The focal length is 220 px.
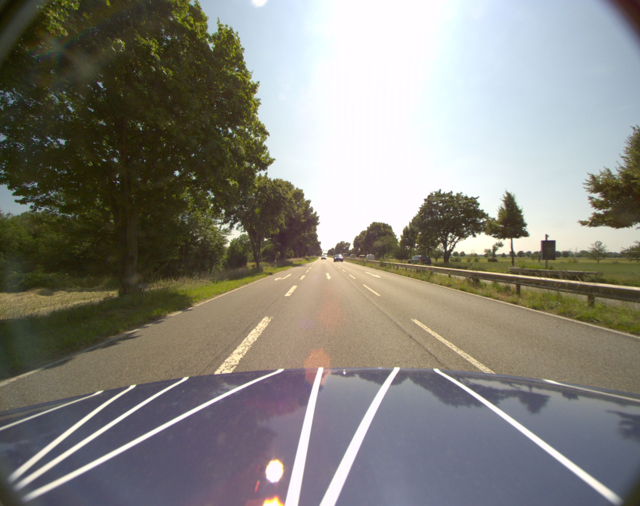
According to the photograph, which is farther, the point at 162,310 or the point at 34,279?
the point at 34,279

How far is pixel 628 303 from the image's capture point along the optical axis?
183 inches

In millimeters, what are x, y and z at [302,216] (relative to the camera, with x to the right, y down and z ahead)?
(-3041, -6220, 35834)

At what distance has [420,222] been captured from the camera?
112ft

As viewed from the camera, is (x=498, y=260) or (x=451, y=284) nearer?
(x=451, y=284)

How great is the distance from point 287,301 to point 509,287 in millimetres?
7701

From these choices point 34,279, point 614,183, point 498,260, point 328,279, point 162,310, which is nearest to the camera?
point 162,310

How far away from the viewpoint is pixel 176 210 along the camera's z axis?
9336mm

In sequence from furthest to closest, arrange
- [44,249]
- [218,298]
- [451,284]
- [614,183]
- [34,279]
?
[44,249]
[34,279]
[614,183]
[451,284]
[218,298]

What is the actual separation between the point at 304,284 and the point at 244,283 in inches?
141

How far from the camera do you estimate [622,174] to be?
50.3 feet

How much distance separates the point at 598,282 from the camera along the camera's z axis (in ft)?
43.0

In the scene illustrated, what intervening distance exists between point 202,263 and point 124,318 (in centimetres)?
2038

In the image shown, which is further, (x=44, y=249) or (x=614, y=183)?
(x=44, y=249)

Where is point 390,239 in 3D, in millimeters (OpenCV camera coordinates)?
(21282, -4819, 69324)

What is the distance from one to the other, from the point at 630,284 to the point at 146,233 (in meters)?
26.3

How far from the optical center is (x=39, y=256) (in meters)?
21.2

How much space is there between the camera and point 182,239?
984 centimetres

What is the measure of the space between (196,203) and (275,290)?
22.7ft

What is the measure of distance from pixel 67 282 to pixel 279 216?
18120 millimetres

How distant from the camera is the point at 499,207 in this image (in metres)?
26.6

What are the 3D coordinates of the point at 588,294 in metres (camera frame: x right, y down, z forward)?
(6.37, 0.93, 5.37)

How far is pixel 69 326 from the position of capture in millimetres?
5716
